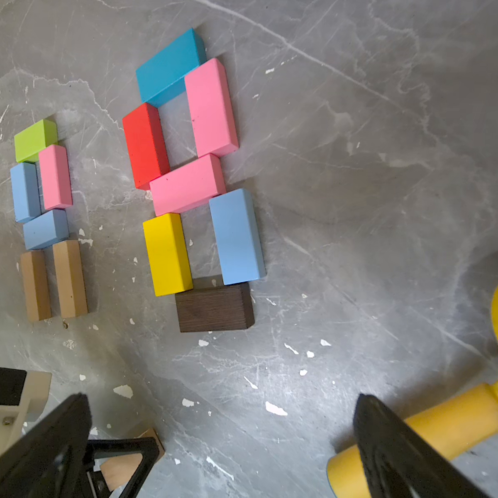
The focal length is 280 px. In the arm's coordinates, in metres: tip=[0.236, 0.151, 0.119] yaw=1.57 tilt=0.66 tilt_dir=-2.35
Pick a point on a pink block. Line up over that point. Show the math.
Pink block: at (211, 116)
Spot straight below the gripper: (297, 327)
Error right in the picture ≈ -0.057 m
Error up in the picture ≈ 0.139 m
Picture right, in the arm's axes = (cos(yaw), sin(yaw)) = (cos(1.57), sin(1.57)) = (0.001, 1.000)
Picture up, in the arm's axes = (-sin(yaw), cos(yaw)) = (-1.000, 0.001)
Move = error right * picture right + error up * picture up = -0.057 * (0.001, 1.000) + 0.139 * (-1.000, 0.001) = (-0.139, -0.057) m
Target = tip + move = (0.236, 0.151) + (-0.139, -0.057) = (0.097, 0.094) m
Length of the move = sqrt((-0.139)^2 + (-0.057)^2) = 0.150 m
Lined up before the move (within 0.02 m)? 0.150 >= 0.02, so no
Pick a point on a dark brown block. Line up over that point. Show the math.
Dark brown block: at (216, 308)
Spot straight below the gripper: (297, 327)
Error right in the picture ≈ -0.054 m
Error up in the picture ≈ 0.009 m
Picture right, in the arm's axes = (cos(yaw), sin(yaw)) = (cos(1.57), sin(1.57)) = (0.001, 1.000)
Picture up, in the arm's axes = (-sin(yaw), cos(yaw)) = (-1.000, 0.001)
Move = error right * picture right + error up * picture up = -0.054 * (0.001, 1.000) + 0.009 * (-1.000, 0.001) = (-0.009, -0.054) m
Target = tip + move = (0.236, 0.151) + (-0.009, -0.054) = (0.227, 0.097) m
Length of the move = sqrt((-0.009)^2 + (-0.054)^2) = 0.055 m
Lined up before the move (within 0.02 m)? 0.055 >= 0.02, so no
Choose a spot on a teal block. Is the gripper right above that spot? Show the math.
Teal block: at (161, 75)
Spot straight below the gripper: (297, 327)
Error right in the picture ≈ -0.102 m
Error up in the picture ≈ 0.178 m
Picture right, in the arm's axes = (cos(yaw), sin(yaw)) = (cos(1.57), sin(1.57)) = (0.001, 1.000)
Picture up, in the arm's axes = (-sin(yaw), cos(yaw)) = (-1.000, 0.001)
Move = error right * picture right + error up * picture up = -0.102 * (0.001, 1.000) + 0.178 * (-1.000, 0.001) = (-0.178, -0.102) m
Target = tip + move = (0.236, 0.151) + (-0.178, -0.102) = (0.058, 0.049) m
Length of the move = sqrt((-0.178)^2 + (-0.102)^2) = 0.205 m
Lined up (within 0.02 m)? 0.205 >= 0.02, so no
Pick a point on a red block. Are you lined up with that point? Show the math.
Red block: at (142, 121)
Spot straight below the gripper: (297, 327)
Error right in the picture ≈ -0.122 m
Error up in the picture ≈ 0.148 m
Picture right, in the arm's axes = (cos(yaw), sin(yaw)) = (cos(1.57), sin(1.57)) = (0.001, 1.000)
Picture up, in the arm's axes = (-sin(yaw), cos(yaw)) = (-1.000, 0.001)
Move = error right * picture right + error up * picture up = -0.122 * (0.001, 1.000) + 0.148 * (-1.000, 0.001) = (-0.148, -0.122) m
Target = tip + move = (0.236, 0.151) + (-0.148, -0.122) = (0.088, 0.029) m
Length of the move = sqrt((-0.148)^2 + (-0.122)^2) = 0.192 m
Lined up (within 0.02 m)? 0.192 >= 0.02, so no
